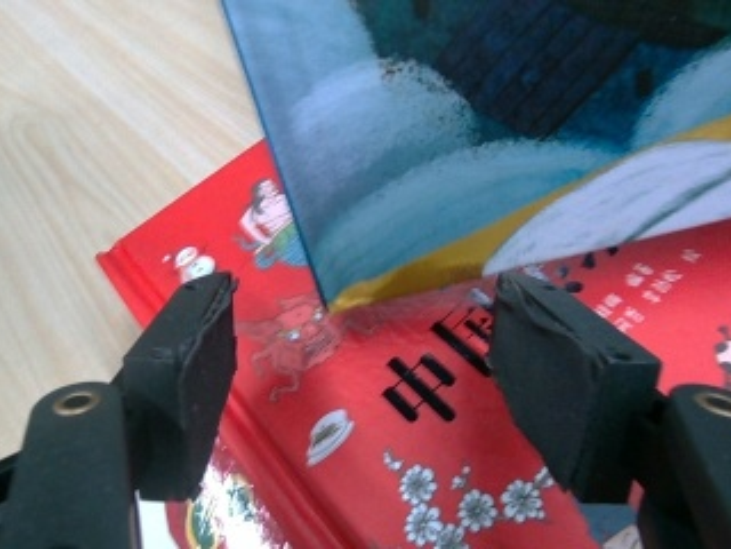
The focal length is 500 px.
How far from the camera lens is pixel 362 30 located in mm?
83

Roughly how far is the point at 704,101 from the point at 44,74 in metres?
0.292

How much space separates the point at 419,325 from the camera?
0.384ft

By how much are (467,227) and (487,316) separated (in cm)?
2.3

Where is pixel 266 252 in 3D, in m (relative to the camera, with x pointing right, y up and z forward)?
(-0.027, 0.006, 0.132)

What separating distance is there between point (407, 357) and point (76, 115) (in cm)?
21.3

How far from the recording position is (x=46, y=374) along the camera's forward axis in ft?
0.502

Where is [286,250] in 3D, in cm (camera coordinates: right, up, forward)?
(-2.1, 0.6, 13.2)

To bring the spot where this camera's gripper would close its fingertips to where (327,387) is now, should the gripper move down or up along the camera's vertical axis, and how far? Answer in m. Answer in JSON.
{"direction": "down", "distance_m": 0.019}

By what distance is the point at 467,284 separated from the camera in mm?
122

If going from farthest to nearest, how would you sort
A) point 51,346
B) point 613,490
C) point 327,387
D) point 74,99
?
point 74,99 → point 51,346 → point 327,387 → point 613,490

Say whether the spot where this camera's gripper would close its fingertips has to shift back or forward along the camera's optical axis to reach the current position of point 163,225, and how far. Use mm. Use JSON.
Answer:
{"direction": "forward", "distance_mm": 27}

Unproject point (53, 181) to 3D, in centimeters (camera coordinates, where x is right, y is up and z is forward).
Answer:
(-13.6, 4.0, 20.4)

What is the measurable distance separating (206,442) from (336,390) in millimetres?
41

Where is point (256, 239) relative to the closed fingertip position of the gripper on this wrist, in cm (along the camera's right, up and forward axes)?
(-2.8, 1.6, 2.2)

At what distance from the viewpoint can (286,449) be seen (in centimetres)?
10.5

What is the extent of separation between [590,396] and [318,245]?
5.7 centimetres

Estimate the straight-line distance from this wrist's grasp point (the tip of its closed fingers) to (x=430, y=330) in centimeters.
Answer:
1.8

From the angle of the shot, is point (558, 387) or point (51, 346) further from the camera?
point (51, 346)

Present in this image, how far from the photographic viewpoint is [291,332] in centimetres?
11.9

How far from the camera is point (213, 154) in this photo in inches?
8.09

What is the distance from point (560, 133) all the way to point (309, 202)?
0.166 feet

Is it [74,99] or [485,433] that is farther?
[74,99]

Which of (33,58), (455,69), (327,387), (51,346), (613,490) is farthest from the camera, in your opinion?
(33,58)

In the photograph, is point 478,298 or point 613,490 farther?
point 478,298

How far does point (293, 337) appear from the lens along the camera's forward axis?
11.8 centimetres

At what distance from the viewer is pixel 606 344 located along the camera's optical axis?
0.067 m
